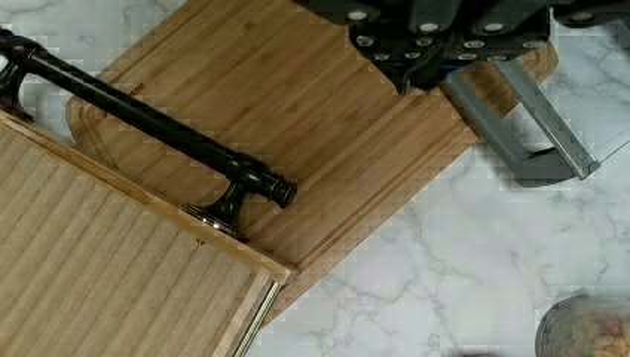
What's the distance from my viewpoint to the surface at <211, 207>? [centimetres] Maybe 35.7cm.
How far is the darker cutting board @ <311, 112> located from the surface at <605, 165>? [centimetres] approx 28.6cm
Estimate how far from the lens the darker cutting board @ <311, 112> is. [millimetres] I'd estimate 445mm.
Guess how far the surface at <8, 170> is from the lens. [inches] Around 16.9in.
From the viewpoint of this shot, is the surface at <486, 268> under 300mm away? no
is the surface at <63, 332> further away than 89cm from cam no
